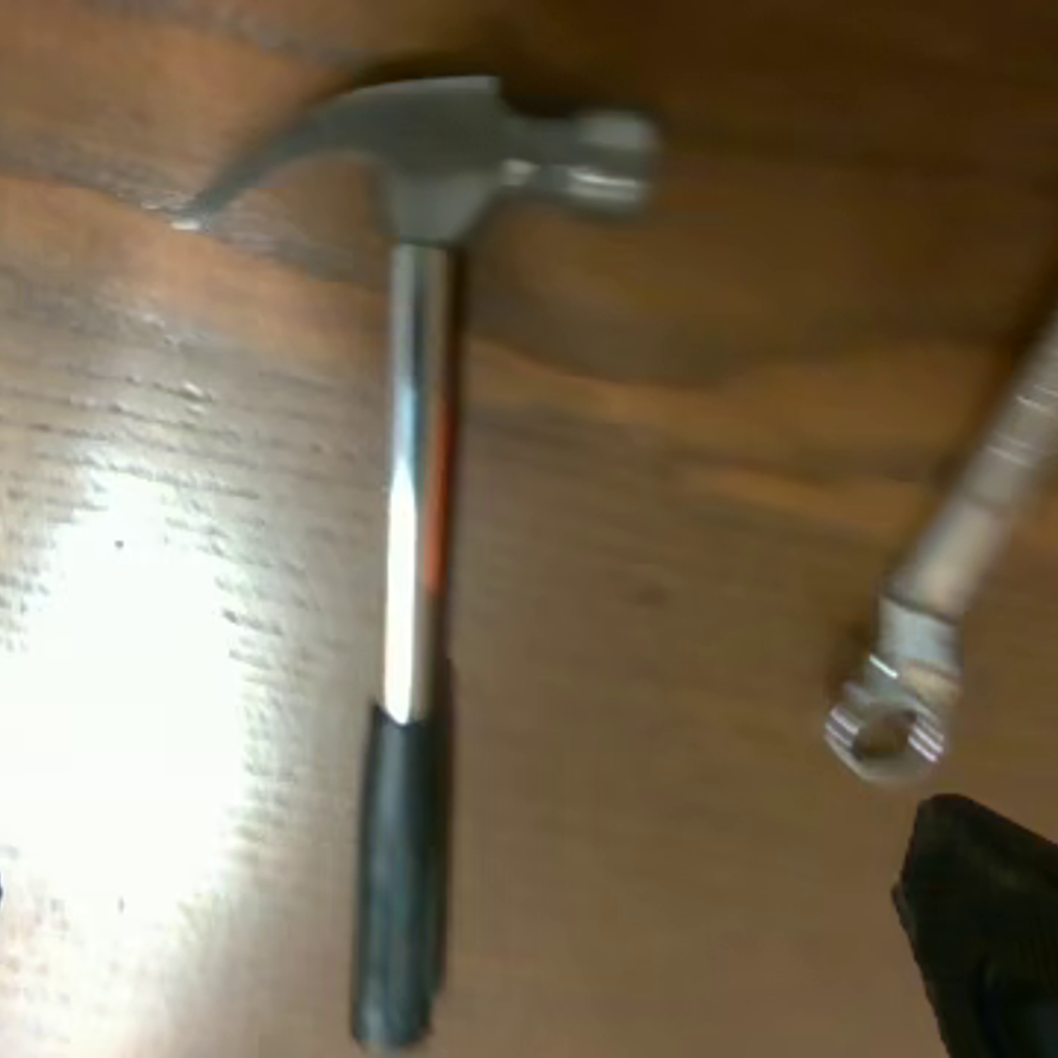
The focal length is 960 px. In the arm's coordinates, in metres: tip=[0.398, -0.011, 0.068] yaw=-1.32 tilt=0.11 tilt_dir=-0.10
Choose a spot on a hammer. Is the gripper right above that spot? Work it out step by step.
Hammer: pixel (456, 148)
Where the gripper would land: (423, 584)
Offset right in the picture ≈ 0.005 m
Offset up in the picture ≈ 0.071 m
Picture right, in the arm's axes = (cos(yaw), sin(yaw)) = (cos(-1.32), sin(-1.32)) = (0.248, -0.969)
Picture up, in the arm's axes = (-sin(yaw), cos(yaw)) = (0.969, 0.248)
Move = offset right × picture right + offset up × picture up = 0.005 × (0.248, -0.969) + 0.071 × (0.969, 0.248) = (0.070, 0.013) m
Target = tip + move = (0.398, -0.011) + (0.070, 0.013) = (0.468, 0.002) m
Distance to move = √(0.070² + 0.013²) = 0.071 m
Lined up (within 0.02 m)? 0.071 ≥ 0.02, so no
